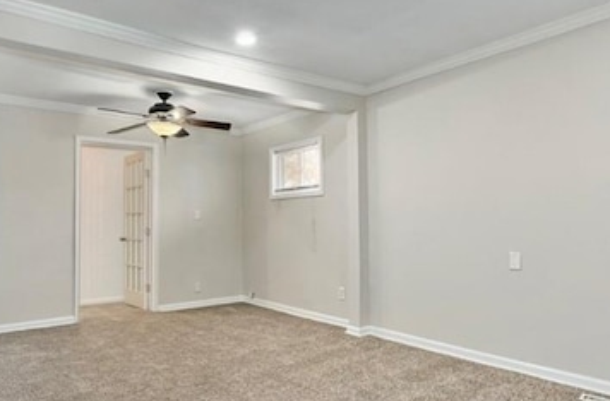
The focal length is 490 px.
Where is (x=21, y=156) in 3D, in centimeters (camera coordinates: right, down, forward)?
(-305, -46, 528)

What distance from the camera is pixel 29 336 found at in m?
4.85

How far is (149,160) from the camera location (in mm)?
6393

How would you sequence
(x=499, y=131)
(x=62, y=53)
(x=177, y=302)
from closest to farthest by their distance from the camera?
(x=62, y=53) → (x=499, y=131) → (x=177, y=302)

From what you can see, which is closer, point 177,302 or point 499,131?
point 499,131

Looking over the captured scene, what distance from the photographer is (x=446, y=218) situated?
424 cm

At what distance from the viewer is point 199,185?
6732 millimetres

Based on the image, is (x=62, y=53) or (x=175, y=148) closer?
(x=62, y=53)

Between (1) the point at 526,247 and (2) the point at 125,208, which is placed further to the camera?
(2) the point at 125,208

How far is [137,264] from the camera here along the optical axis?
22.1 ft

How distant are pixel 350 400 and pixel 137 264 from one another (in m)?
4.50

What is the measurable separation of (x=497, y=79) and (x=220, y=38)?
85.3 inches

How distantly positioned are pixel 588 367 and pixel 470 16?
2.52m

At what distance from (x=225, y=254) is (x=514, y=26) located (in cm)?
470

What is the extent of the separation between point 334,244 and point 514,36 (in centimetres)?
276

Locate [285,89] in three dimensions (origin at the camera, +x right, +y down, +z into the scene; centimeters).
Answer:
(-18, -98, 445)

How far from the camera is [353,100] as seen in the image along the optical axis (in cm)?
498

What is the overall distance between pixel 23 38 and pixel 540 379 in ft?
13.7

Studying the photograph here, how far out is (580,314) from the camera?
11.0 feet

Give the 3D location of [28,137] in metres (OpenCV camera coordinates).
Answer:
(-2.99, -0.66, 5.33)

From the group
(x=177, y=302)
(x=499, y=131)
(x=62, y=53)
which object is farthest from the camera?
(x=177, y=302)

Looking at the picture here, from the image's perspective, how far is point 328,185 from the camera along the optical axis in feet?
18.4

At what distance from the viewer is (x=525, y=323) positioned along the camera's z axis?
364 cm
